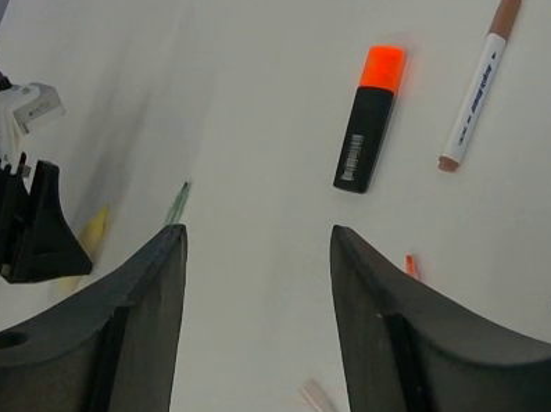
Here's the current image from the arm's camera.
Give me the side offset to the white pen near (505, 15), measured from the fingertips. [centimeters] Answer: 15.7 centimeters right
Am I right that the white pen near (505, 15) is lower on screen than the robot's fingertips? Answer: no
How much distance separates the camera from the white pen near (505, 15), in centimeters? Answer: about 34.4 centimeters
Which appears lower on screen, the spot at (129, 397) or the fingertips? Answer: the spot at (129, 397)
